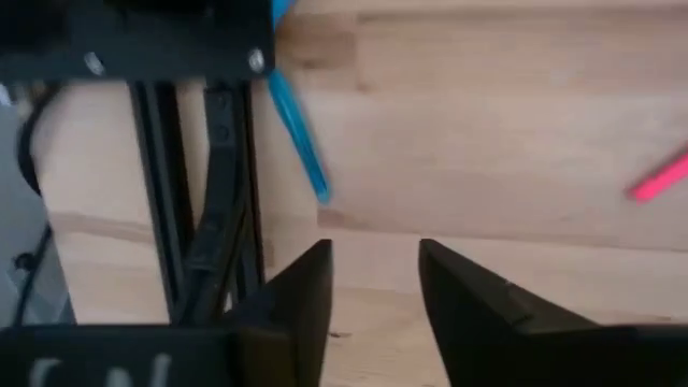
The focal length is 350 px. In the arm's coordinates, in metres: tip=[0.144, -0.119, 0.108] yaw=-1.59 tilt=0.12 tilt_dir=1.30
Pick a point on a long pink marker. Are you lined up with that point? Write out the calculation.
Long pink marker: pixel (672, 172)
Where the gripper would land: (385, 164)
Offset right in the image: about 0.167 m
Offset up in the image: about 0.002 m
Image right, in the arm's axes = (cos(yaw), sin(yaw)) = (cos(-1.59), sin(-1.59)) = (-0.019, -1.000)
Image up, in the arm's axes = (-sin(yaw), cos(yaw)) = (1.000, -0.019)
Move = offset right * image right + offset up * image up = 0.167 * (-0.019, -1.000) + 0.002 * (1.000, -0.019) = (-0.001, -0.167) m
Target = tip + move = (0.144, -0.119) + (-0.001, -0.167) = (0.143, -0.286) m
Distance to move = sqrt((-0.001)^2 + (-0.167)^2) = 0.167 m
Lined up (within 0.02 m)? 0.167 >= 0.02, so no
